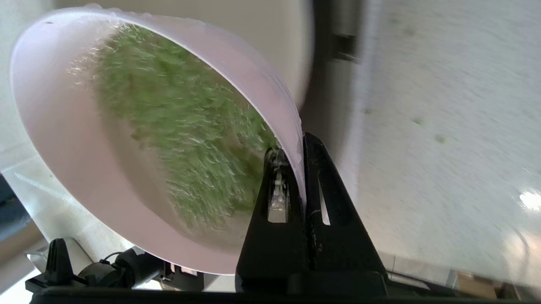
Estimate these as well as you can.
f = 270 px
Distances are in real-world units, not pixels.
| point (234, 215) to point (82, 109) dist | 0.116 meters |
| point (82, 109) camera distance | 0.167 meters |
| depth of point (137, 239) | 0.187 meters |
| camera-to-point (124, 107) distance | 0.176 meters |
